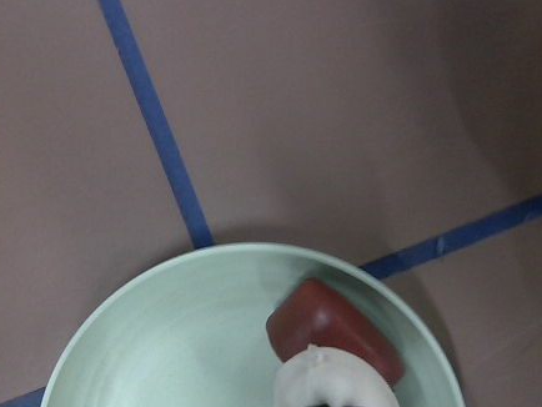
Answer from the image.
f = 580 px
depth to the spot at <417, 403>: 270 millimetres
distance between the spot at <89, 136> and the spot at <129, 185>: 32 millimetres
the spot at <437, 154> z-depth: 296 millimetres
